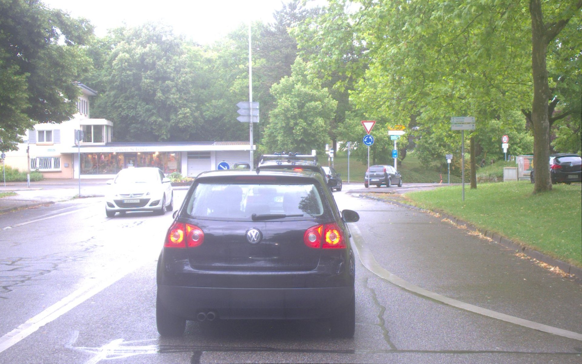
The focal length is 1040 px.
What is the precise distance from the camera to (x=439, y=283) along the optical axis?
45.0 ft

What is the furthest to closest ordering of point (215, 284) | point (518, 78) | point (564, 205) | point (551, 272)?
point (518, 78) > point (564, 205) > point (551, 272) > point (215, 284)

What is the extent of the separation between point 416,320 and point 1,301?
480 centimetres

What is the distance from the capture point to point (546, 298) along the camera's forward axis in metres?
12.3

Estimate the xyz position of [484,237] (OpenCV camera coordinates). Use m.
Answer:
(4.38, 1.31, 23.25)

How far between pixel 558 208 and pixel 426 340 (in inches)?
791

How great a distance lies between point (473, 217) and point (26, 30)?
2429cm

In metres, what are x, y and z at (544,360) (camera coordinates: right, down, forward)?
(2.03, 1.44, 8.24)

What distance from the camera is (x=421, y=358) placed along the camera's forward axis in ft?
27.5

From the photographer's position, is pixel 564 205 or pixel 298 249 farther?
pixel 564 205

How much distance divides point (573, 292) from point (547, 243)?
17.3 ft

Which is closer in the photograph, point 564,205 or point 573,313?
point 573,313

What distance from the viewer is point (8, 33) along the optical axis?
42.0 m

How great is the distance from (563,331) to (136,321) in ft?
13.6

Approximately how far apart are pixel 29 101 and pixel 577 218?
24.7 m

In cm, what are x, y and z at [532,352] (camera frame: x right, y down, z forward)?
(206, 146, 877)

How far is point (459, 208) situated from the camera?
32.7 meters

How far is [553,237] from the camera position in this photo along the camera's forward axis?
63.1 ft

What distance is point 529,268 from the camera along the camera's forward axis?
1617cm

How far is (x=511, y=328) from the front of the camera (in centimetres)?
1008

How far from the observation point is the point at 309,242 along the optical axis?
26.8ft

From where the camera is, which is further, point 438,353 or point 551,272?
point 551,272

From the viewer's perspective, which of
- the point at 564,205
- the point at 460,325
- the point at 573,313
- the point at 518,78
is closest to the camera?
the point at 460,325
